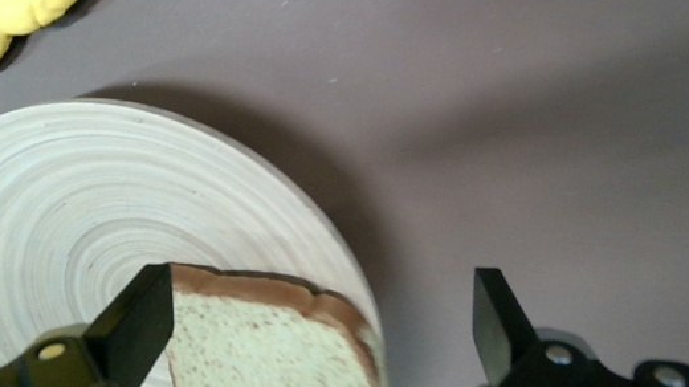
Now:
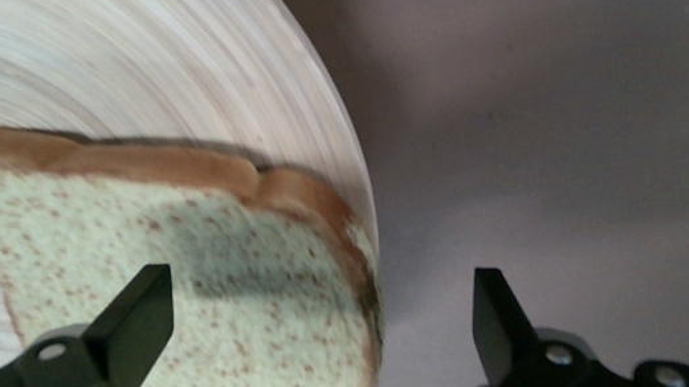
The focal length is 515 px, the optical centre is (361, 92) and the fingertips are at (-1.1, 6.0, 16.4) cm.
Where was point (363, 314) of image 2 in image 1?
[370, 383]
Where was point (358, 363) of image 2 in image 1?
out of view
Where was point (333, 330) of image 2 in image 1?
out of view
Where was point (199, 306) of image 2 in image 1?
[280, 375]
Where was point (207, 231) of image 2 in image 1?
[283, 330]
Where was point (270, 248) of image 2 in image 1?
[317, 341]
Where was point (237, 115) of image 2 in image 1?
[300, 263]
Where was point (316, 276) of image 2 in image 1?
[342, 358]
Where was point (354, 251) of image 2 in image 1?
[363, 345]
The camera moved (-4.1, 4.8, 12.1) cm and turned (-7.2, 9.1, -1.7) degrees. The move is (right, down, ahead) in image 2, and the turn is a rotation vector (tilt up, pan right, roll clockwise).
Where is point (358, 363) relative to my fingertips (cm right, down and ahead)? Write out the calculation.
Match in image 1: out of view, so can't triangulate
Estimated depth ≈ 16.3 cm
Right of the camera = (x − centre x) × depth / focal length = (358 − 361) × 16.3 / 515 = -0.1 cm
Down from the camera = (y − centre y) × depth / focal length = (363 − 92) × 16.3 / 515 = 8.6 cm
From the fingertips = (right, down, depth) − fingertips = (-0.1, 8.6, 16.3) − (-1.1, 6.0, 16.4) = (1.0, 2.6, -0.1) cm
If I closed now, would that point be between the fingertips? no
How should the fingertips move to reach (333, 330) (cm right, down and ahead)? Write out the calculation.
Match in image 1: out of view, so can't triangulate
Estimated depth ≈ 15.8 cm
Right of the camera = (x − centre x) × depth / focal length = (333 − 361) × 15.8 / 515 = -0.9 cm
Down from the camera = (y − centre y) × depth / focal length = (330 − 92) × 15.8 / 515 = 7.3 cm
From the fingertips = (right, down, depth) − fingertips = (-0.9, 7.3, 15.8) − (-1.1, 6.0, 16.4) = (0.2, 1.3, -0.6) cm
If I closed now, would that point be between the fingertips? maybe
